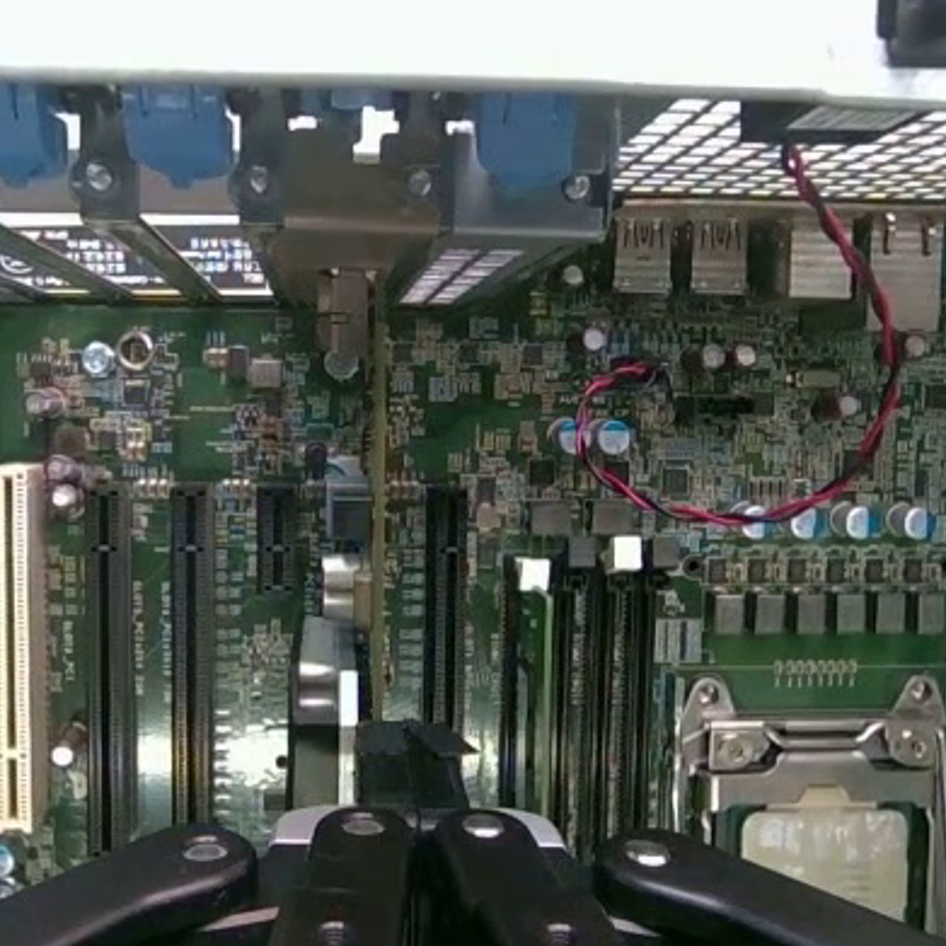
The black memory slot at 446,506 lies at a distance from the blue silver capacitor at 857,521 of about 10.3cm.
